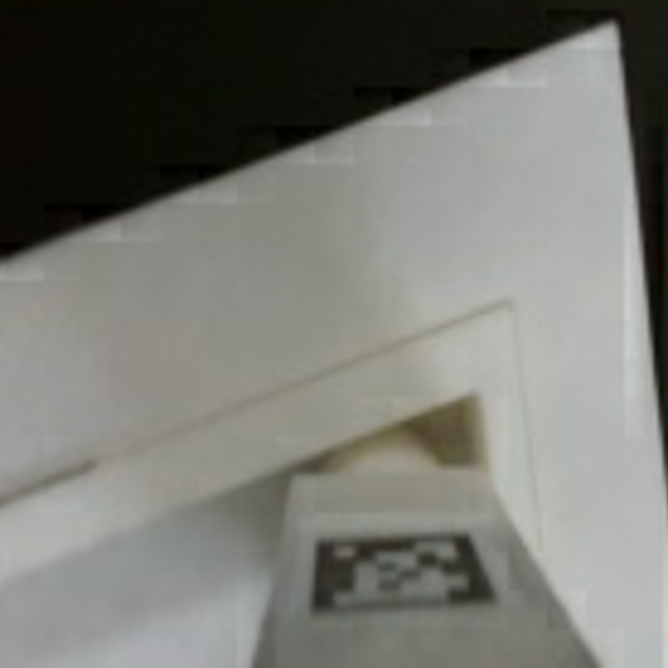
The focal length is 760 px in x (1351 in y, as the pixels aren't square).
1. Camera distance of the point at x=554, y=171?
That's 0.119 metres.
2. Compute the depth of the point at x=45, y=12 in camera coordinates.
Its depth is about 0.148 metres.
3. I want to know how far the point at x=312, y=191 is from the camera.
I'd say 0.120 metres.
